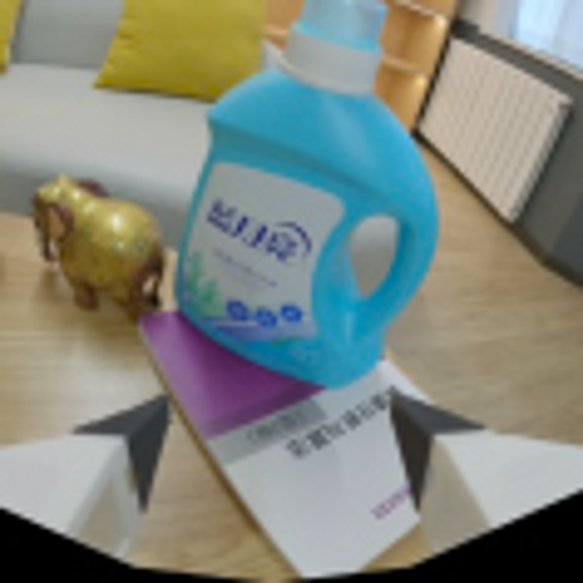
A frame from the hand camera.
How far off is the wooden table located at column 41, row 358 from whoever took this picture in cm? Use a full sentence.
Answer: Judging by eye, the wooden table located at column 41, row 358 is 31cm from the camera.
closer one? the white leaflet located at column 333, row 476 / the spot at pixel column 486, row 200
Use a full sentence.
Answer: Checking the white leaflet located at column 333, row 476 against the spot at pixel column 486, row 200, the one with less depth is the white leaflet located at column 333, row 476.
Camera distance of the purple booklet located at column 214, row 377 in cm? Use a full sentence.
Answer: In camera coordinates, the purple booklet located at column 214, row 377 has a depth of 34cm.
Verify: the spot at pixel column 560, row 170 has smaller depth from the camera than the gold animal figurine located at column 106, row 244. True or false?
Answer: false
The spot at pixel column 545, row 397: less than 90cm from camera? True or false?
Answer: false
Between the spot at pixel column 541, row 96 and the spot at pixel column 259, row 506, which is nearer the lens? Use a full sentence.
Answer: Looking at the spot at pixel column 259, row 506 and the spot at pixel column 541, row 96, the camera sits closer to the spot at pixel column 259, row 506.
